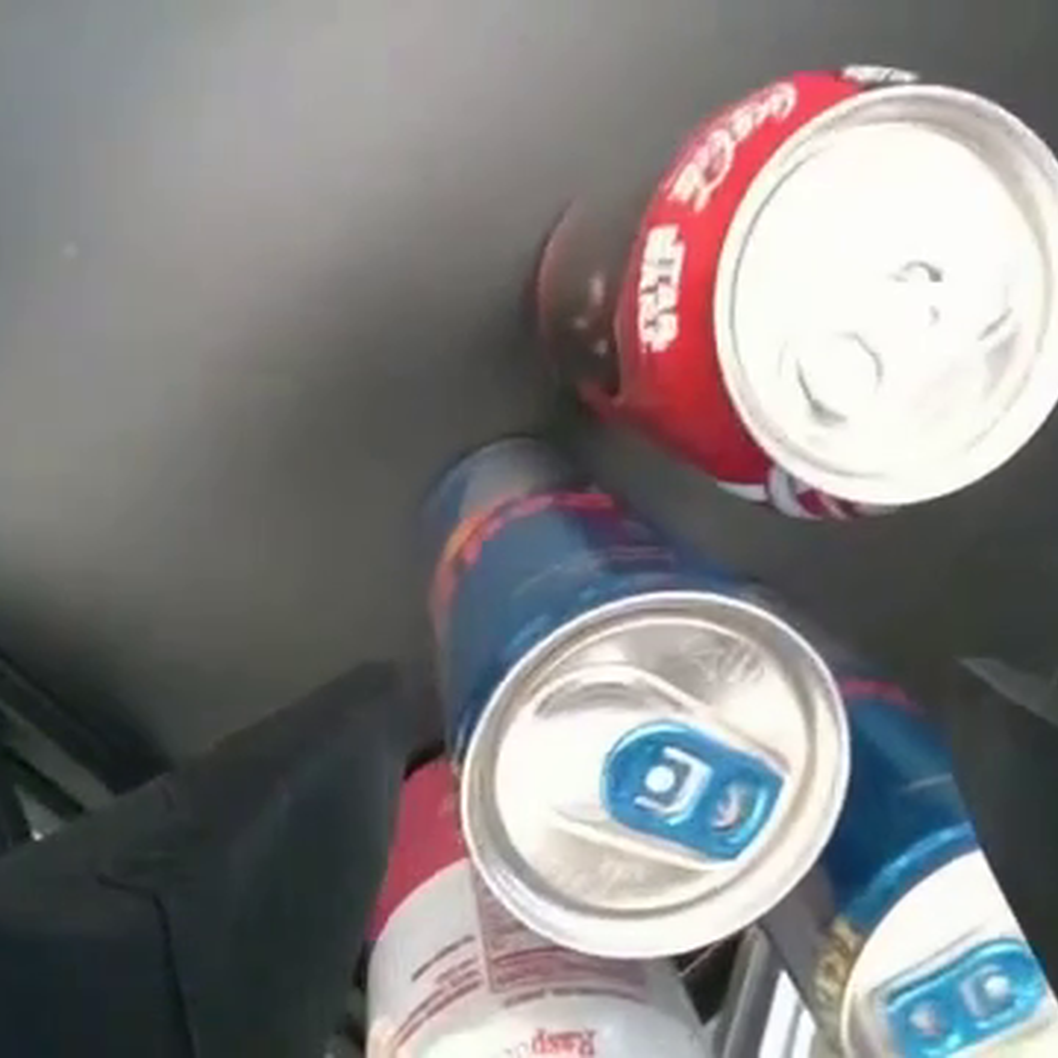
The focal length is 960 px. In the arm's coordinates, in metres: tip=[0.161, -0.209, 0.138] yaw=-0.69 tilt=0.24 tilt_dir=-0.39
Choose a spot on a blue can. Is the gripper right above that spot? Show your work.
Blue can: at (648, 780)
Going straight down, the gripper lands at: (635, 656)
Offset right in the image ≈ 0.001 m
Offset up in the image ≈ -0.016 m
Image right, in the arm's axes = (cos(yaw), sin(yaw)) = (cos(-0.69), sin(-0.69)) = (0.771, -0.637)
Image up, in the arm's axes = (-sin(yaw), cos(yaw)) = (0.637, 0.771)
Move = offset right · image right + offset up · image up = 0.001 · (0.771, -0.637) + (-0.016) · (0.637, 0.771) = (-0.009, -0.013) m
New position = tip + move = (0.161, -0.209) + (-0.009, -0.013) = (0.152, -0.222) m
Distance to move = √((-0.009)² + (-0.013)²) = 0.016 m
Lined up (within 0.02 m)? 0.016 < 0.02, so yes
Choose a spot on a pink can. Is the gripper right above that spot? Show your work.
Pink can: at (489, 971)
Going straight down, the gripper lands at: (635, 656)
Offset right in the image ≈ -0.018 m
Offset up in the image ≈ -0.068 m
Image right, in the arm's axes = (cos(yaw), sin(yaw)) = (cos(-0.69), sin(-0.69)) = (0.771, -0.637)
Image up, in the arm's axes = (-sin(yaw), cos(yaw)) = (0.637, 0.771)
Move = offset right · image right + offset up · image up = -0.018 · (0.771, -0.637) + (-0.068) · (0.637, 0.771) = (-0.057, -0.041) m
New position = tip + move = (0.161, -0.209) + (-0.057, -0.041) = (0.104, -0.250) m
Distance to move = √((-0.057)² + (-0.041)²) = 0.070 m
Lined up (within 0.02 m)? 0.070 ≥ 0.02, so no
